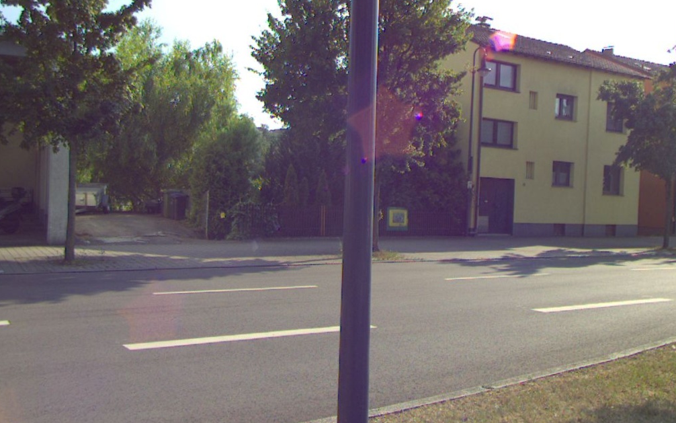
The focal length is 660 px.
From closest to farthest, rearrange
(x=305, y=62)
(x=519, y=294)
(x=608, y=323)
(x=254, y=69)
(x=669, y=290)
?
(x=608, y=323) < (x=519, y=294) < (x=669, y=290) < (x=305, y=62) < (x=254, y=69)

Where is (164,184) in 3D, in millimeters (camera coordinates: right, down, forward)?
(-6734, -1009, 25206)

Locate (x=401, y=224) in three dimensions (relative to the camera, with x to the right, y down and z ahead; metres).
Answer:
(2.28, 0.44, 24.19)

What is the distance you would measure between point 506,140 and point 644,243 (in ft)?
20.4

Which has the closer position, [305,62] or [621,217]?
[305,62]

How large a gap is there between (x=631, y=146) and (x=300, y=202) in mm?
12734

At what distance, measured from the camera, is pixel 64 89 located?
45.8 ft

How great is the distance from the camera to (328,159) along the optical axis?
2763cm

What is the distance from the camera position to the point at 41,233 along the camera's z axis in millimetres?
17772

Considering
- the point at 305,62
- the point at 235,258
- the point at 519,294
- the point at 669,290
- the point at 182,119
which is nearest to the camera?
the point at 519,294

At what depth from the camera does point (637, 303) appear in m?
10.1

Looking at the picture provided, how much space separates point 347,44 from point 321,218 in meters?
19.9

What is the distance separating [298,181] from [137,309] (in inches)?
560

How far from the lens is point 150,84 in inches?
1039

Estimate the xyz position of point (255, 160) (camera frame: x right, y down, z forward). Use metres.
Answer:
(-3.35, -1.98, 26.59)

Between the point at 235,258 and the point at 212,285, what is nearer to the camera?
the point at 212,285

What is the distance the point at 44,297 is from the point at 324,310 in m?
3.92

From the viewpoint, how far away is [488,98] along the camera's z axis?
85.6ft

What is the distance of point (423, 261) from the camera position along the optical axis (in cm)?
1612

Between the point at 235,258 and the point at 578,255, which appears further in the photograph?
the point at 578,255

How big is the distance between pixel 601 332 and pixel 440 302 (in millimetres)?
2503

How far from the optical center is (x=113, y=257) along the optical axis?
13983 mm

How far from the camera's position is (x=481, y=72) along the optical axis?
26.0 m
